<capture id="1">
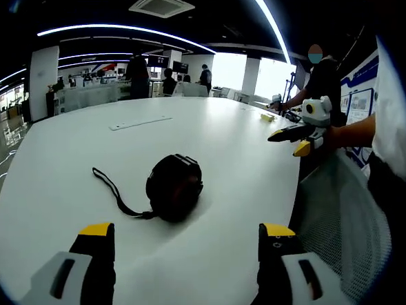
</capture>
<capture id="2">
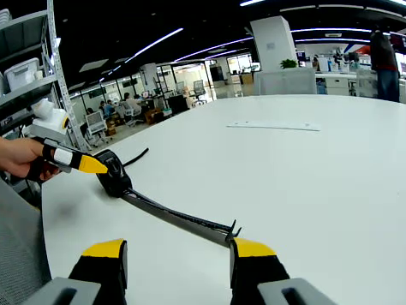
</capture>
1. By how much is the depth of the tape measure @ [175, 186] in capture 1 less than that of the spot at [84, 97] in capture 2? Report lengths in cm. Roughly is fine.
419cm.
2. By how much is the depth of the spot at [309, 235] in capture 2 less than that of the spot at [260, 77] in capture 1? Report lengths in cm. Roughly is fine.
477cm.
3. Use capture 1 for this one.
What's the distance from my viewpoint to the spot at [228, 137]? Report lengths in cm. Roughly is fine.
Approx. 54cm.
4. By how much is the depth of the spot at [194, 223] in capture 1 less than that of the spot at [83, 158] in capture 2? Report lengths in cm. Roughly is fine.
6cm.
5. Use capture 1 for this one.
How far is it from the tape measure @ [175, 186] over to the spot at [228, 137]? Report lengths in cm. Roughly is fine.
Approx. 40cm.
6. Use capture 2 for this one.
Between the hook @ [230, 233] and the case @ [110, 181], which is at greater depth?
The case.
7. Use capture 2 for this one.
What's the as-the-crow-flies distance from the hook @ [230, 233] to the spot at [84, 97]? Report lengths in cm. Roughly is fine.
Approx. 574cm.
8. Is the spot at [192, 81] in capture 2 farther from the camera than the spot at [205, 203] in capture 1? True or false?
True.
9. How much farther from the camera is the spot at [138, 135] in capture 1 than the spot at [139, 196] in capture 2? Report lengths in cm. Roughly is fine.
14cm.
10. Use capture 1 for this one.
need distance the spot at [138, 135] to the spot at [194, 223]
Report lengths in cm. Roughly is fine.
Approx. 35cm.
